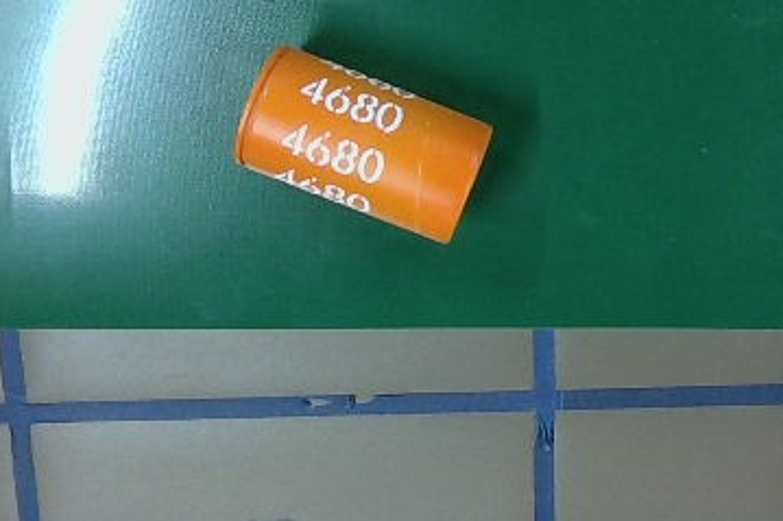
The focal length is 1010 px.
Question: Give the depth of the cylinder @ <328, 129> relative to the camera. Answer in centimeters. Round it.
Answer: 35 centimeters

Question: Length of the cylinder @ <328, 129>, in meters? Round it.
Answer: 0.08 meters

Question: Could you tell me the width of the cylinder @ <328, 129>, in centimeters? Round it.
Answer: 5 centimeters

